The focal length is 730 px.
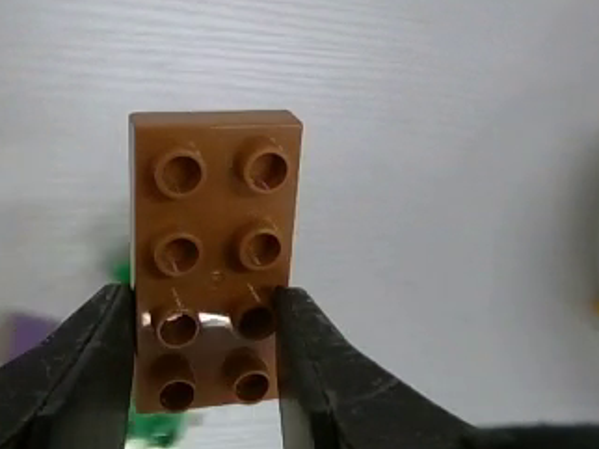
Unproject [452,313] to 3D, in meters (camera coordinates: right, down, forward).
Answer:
(0.068, 0.040, 0.336)

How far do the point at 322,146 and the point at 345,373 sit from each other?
0.210 m

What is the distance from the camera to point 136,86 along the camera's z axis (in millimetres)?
264

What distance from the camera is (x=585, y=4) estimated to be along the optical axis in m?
0.356

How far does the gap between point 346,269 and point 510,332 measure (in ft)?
0.310

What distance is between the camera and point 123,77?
0.262 m

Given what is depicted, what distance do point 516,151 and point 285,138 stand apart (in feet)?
0.765

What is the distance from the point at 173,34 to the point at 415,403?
213 millimetres

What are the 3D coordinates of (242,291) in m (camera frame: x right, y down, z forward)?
(-0.011, 0.013, 0.144)

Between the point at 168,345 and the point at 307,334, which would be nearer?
the point at 307,334

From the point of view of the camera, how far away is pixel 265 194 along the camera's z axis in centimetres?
13.8

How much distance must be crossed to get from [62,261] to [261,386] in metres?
0.132

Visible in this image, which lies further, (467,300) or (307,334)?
(467,300)

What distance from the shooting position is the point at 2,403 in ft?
0.275

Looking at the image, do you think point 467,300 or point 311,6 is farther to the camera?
point 467,300

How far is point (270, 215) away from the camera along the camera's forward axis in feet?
0.457

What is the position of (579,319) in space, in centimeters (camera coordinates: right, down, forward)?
(13.6, 4.6, 37.0)

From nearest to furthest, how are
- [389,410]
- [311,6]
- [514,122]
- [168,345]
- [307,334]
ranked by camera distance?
[389,410] → [307,334] → [168,345] → [311,6] → [514,122]

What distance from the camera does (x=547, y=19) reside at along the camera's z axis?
347mm

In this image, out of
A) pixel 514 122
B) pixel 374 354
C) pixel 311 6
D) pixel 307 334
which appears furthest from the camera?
pixel 514 122

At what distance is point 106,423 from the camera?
119 mm

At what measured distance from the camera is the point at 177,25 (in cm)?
27.0

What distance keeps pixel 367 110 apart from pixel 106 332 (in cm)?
20.9
